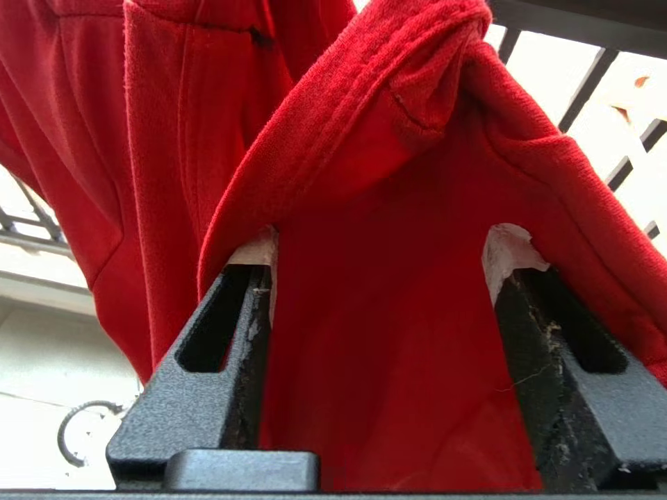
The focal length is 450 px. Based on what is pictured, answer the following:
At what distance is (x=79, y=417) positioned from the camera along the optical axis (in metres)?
0.888

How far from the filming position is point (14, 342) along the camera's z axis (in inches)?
52.33

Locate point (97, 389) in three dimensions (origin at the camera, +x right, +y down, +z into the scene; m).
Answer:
(-0.656, 0.389, 1.257)

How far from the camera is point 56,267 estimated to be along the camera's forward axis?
1188mm

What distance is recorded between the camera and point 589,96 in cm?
61.3

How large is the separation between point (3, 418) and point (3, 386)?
91 mm

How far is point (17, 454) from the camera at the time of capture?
3.831 ft

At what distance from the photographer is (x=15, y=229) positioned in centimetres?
119.8

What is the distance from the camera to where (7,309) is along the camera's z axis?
1385 mm

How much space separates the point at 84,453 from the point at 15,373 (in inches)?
21.99

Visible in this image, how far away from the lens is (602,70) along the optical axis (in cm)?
58.3

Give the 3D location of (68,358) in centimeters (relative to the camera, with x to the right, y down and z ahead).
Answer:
(-76.5, 31.4, 130.7)

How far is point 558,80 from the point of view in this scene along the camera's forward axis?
617 millimetres

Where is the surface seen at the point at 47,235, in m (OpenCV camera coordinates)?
(-0.750, -0.038, 1.191)

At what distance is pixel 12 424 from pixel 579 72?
1.514 metres
